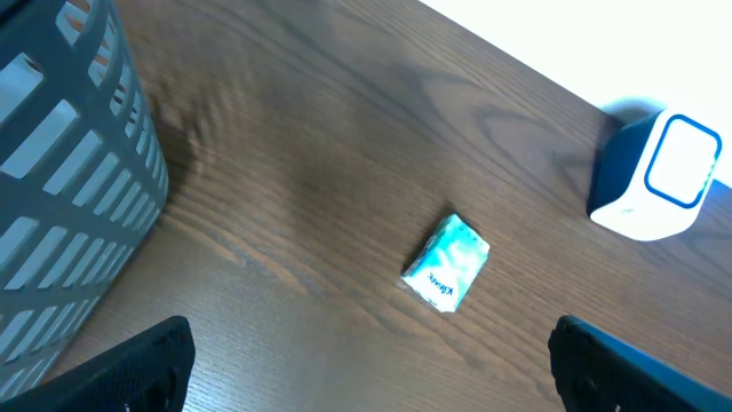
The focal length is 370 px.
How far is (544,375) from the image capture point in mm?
364

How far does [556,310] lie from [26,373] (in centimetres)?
43.7

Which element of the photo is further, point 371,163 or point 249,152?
point 371,163

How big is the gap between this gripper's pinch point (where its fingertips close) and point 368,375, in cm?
25.3

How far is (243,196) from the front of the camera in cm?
33.0

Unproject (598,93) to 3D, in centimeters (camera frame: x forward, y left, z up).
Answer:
(45.1, -28.2, 14.0)

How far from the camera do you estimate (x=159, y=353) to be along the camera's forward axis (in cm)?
8.4

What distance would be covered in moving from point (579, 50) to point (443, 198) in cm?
23.3

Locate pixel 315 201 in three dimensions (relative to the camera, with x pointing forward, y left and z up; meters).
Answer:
(0.346, 0.050, 0.005)

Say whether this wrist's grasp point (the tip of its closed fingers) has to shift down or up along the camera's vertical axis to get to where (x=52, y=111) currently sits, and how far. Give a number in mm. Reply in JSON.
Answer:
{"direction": "up", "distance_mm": 75}

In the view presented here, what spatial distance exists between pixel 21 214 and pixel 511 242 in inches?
15.00

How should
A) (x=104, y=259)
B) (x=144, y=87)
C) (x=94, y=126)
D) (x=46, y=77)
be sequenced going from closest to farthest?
(x=46, y=77), (x=94, y=126), (x=104, y=259), (x=144, y=87)

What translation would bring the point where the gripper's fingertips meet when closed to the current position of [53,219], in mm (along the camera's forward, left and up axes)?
(86, 155, 28)

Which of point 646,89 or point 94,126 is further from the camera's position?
point 646,89

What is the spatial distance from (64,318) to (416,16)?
431 mm

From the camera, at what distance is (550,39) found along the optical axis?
414 millimetres

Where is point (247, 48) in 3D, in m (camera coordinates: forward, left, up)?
(0.365, 0.120, 0.156)

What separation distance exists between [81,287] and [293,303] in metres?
0.150

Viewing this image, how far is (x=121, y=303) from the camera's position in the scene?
287 millimetres

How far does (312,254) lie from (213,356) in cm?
11.3

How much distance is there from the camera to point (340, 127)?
370 mm

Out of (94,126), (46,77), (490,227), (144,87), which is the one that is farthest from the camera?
(490,227)

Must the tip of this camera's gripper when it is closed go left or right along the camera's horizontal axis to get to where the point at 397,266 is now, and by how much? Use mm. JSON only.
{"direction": "right", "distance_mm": 28}

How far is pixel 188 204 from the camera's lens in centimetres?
31.7

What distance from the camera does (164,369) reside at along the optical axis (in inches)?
3.38

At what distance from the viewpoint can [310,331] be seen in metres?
0.318

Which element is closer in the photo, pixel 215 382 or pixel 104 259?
pixel 104 259
